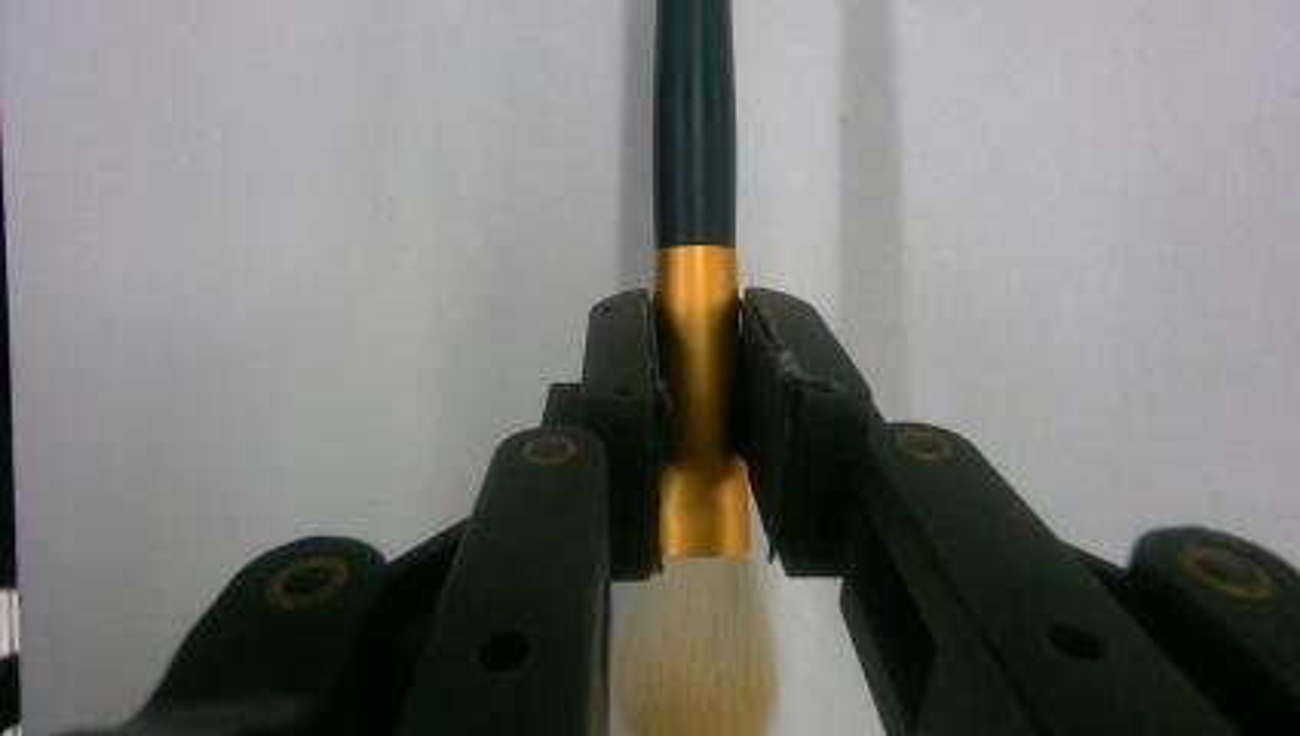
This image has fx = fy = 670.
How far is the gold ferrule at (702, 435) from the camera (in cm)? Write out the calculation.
Real size ≈ 4.5 cm
Edges: (699, 246), (704, 556)
Size in the image = √((704 - 699)² + (556 - 246)²) = 310 px
Depth = focal length × real size / size in the image = 670 × 4.5 / 310 = 9.7 cm
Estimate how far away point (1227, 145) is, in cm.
14.8
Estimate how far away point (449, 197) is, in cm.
17.1
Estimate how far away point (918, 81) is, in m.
0.16
